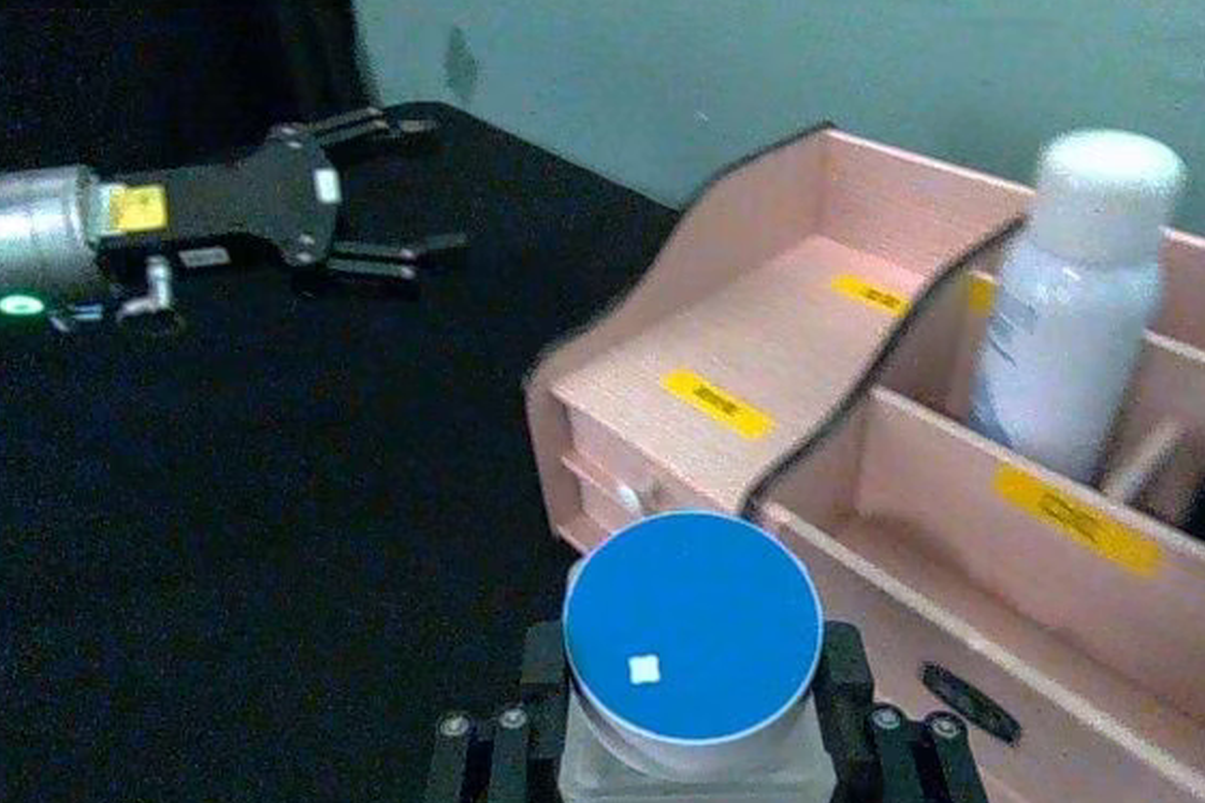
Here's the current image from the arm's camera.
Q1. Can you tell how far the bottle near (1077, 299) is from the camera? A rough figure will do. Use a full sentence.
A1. The camera's distance to the bottle near (1077, 299) comes out to 236 millimeters.

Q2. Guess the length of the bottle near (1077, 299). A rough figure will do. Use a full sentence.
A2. Measured end to end, the bottle near (1077, 299) is approximately 99 millimeters.

